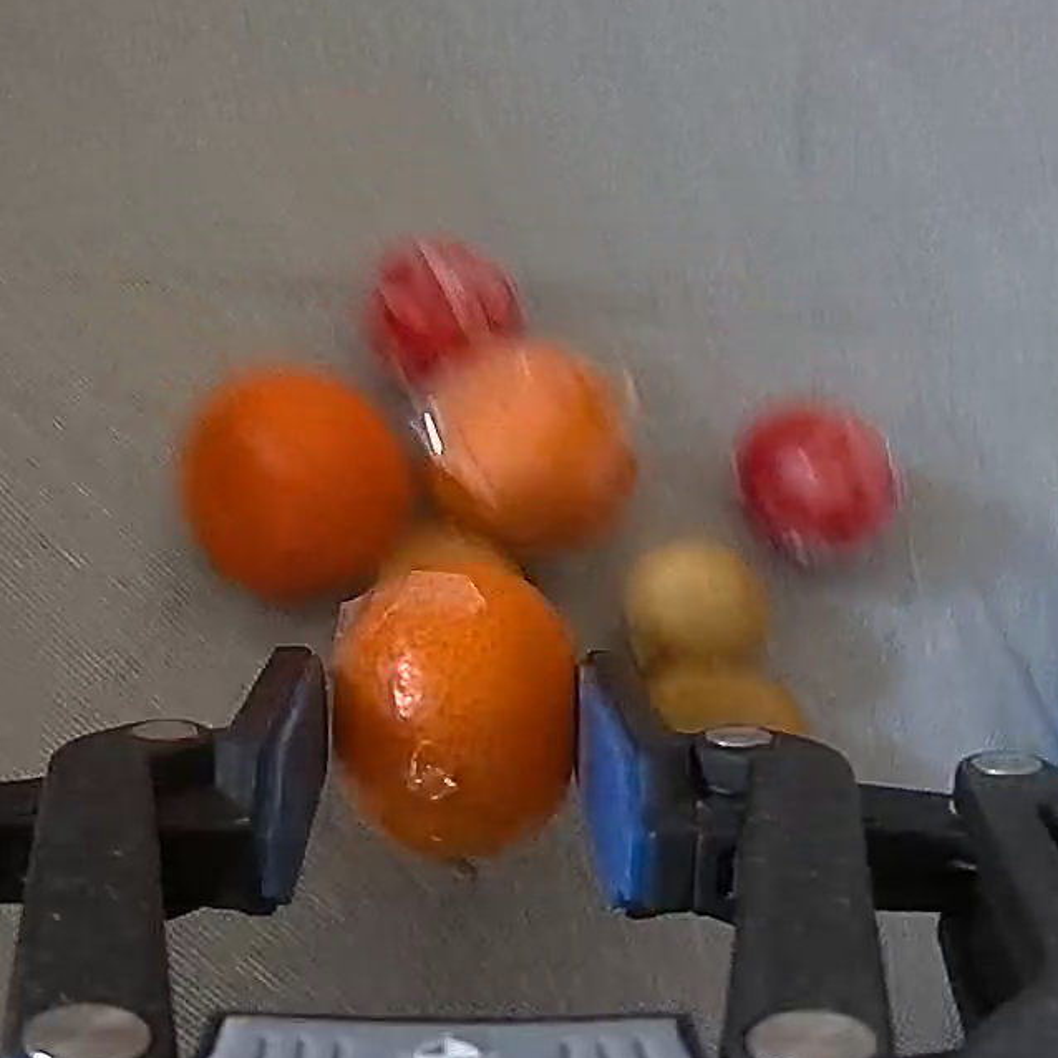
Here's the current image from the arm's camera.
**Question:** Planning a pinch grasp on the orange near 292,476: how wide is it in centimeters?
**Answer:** 3.8 cm

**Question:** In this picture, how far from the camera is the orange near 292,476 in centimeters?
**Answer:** 19.4 cm

